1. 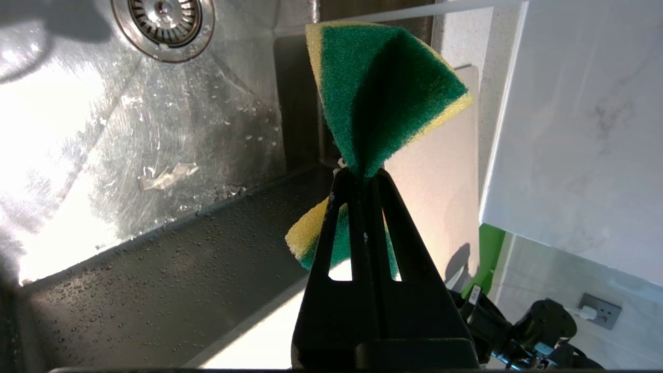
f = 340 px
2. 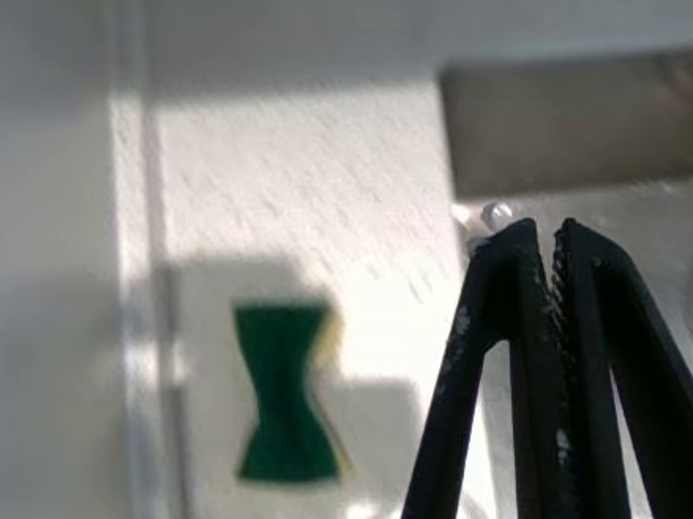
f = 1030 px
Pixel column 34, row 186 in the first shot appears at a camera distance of 0.340m.
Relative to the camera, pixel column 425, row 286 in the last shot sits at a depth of 0.542m.
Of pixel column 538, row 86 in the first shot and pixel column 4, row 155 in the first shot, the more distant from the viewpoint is pixel column 538, row 86 in the first shot.
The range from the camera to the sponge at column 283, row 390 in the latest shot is 0.520m.
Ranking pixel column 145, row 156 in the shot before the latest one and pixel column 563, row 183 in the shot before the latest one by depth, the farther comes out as pixel column 563, row 183 in the shot before the latest one.
